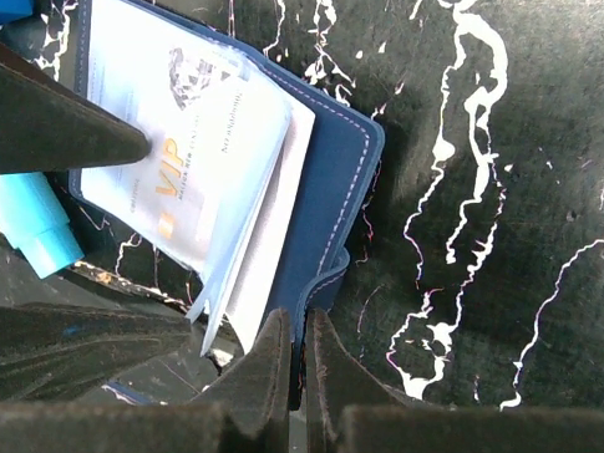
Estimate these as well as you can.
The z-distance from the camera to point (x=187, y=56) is 188 millimetres.
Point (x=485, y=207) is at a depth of 164 millimetres.
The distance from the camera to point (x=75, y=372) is 146 millimetres.
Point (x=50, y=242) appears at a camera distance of 252 millimetres.
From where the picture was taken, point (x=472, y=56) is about 153 millimetres away.
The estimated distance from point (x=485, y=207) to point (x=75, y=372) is 142 millimetres.
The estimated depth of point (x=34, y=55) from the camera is 246 millimetres.
